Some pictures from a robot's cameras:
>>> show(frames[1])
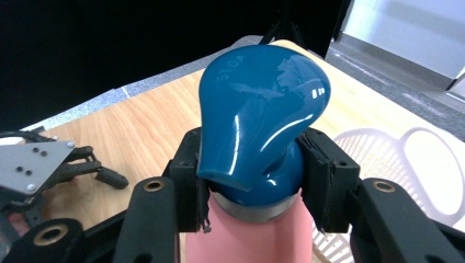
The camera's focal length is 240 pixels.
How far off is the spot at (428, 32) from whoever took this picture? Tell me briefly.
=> 1.271 m, roughly.
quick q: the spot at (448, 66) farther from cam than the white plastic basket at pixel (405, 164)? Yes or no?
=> Yes
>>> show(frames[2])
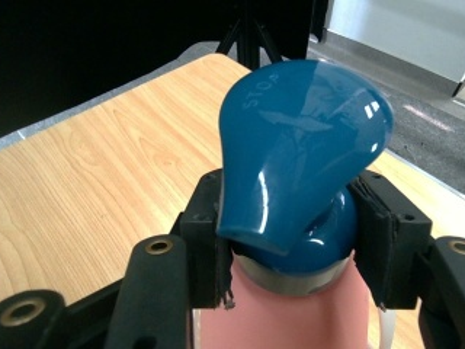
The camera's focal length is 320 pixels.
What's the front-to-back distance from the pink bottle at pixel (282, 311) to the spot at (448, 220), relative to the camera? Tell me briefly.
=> by 0.220 m
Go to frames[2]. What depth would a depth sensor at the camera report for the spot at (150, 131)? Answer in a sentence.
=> I'd estimate 0.422 m.
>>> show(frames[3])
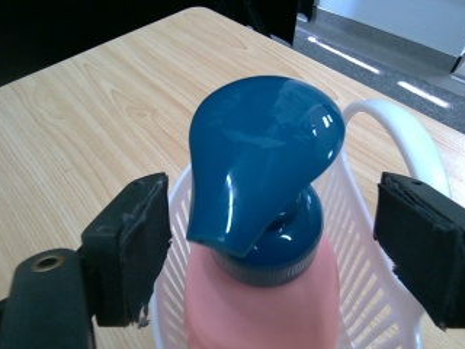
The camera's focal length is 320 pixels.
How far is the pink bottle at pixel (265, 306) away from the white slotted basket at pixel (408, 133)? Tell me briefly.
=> Just about 0.077 m.
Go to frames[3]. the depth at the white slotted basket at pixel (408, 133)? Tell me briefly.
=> Roughly 0.103 m from the viewpoint.
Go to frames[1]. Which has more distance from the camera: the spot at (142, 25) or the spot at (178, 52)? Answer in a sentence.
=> The spot at (178, 52) is the farther one.
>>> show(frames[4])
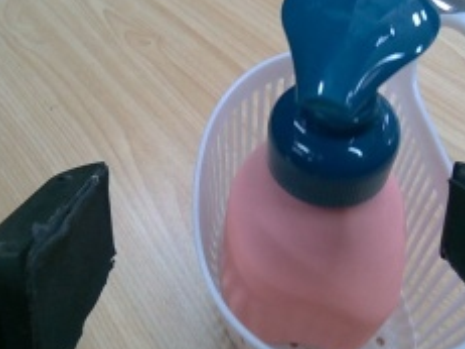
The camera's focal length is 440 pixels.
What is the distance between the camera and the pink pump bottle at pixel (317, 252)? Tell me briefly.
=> About 0.135 m.
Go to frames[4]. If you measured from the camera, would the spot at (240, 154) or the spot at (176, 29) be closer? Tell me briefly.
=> The spot at (240, 154), I think.
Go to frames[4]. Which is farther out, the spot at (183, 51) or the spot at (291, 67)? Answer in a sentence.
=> The spot at (183, 51) sits farther back.
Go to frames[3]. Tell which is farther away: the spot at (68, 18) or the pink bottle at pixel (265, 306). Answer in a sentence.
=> The spot at (68, 18), it's more distant.
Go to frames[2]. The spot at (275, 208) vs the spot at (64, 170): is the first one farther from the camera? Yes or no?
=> No
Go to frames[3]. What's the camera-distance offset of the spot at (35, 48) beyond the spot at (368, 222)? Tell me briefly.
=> Approximately 0.954 m.
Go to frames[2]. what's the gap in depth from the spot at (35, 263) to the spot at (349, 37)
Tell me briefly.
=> About 1.289 m further away.
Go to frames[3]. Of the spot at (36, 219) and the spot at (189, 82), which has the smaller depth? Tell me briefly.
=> The spot at (36, 219), I think.
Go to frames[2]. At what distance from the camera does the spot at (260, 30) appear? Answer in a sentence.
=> It's roughly 1.354 m from the lens.
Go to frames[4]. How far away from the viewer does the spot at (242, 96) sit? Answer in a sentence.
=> It's about 0.187 m away.
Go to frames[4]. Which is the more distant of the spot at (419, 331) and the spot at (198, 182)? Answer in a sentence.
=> The spot at (419, 331) is the farther one.
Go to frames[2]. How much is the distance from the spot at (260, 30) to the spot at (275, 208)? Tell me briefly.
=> Approximately 1.442 m.
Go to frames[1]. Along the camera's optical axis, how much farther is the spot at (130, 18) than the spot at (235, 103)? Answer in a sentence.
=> It's 1.015 m farther away.
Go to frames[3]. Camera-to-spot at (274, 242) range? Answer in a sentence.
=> I'd estimate 0.094 m.
